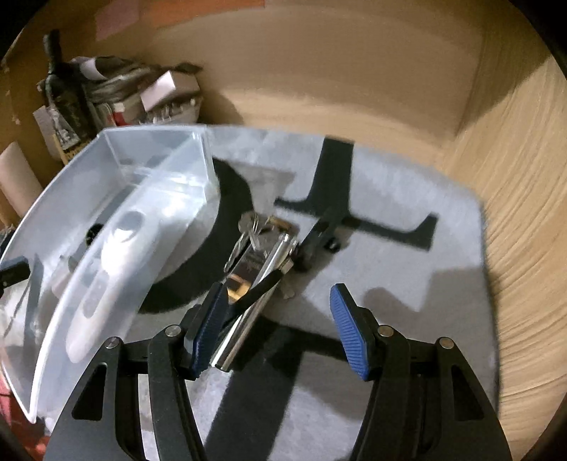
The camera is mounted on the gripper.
Between the surface at (321,182) and the surface at (370,145), which is further from where the shot was taken?
Answer:
the surface at (370,145)
At what distance from the camera does the surface at (338,233) appear? Round it. Don't use digits.
Answer:
eight inches
Is the surface at (145,83) nearer than 20 inches to the camera or not? Reply YES or NO.
Answer:
YES
Can you tell how far the surface at (198,379) is from the camera? Round it. Don't use digits.
Answer:
five inches
Camera-to-surface at (340,79) range? Round it. Don't use digits.
Answer:
ten inches
Depth estimate for the surface at (145,103), please. Round it. Don't use digits.
Answer:
ten inches
